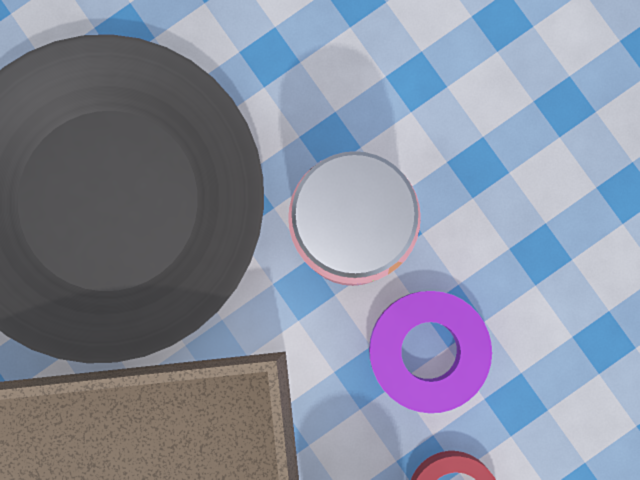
front-most of the jar at <354, 218>, the plate at <120, 198>	jar
point <98, 462> range from camera (m)	0.518
distance point <623, 36> to point <16, 90> (m)	0.342
lens-to-point <417, 250> distance (m)	0.523
camera range to point <499, 68> (m)	0.528
point <140, 110> observed depth (m)	0.526
the jar at <354, 218> to the plate at <120, 198> dist (m)	0.171
